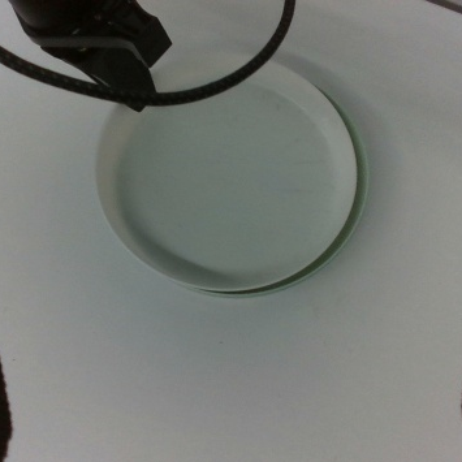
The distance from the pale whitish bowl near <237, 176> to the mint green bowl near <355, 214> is 3.6 in.
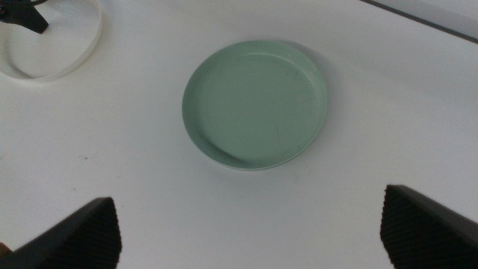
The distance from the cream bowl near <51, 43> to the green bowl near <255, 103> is 13.3 in.
